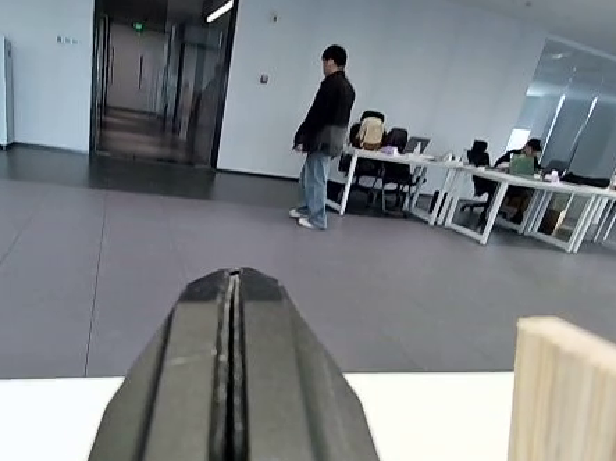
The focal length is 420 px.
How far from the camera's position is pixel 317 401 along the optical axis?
0.06 m

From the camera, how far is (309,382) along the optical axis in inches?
2.43

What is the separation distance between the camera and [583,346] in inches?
5.79

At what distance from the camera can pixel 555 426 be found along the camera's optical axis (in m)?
0.15

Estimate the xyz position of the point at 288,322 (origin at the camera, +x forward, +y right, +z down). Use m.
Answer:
(0.071, -0.003, 0.016)

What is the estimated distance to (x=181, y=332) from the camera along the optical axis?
6.6 centimetres

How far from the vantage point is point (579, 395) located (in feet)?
0.47

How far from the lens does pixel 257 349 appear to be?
2.55 inches

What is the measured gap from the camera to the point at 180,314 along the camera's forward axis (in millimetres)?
70

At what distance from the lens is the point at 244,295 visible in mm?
76
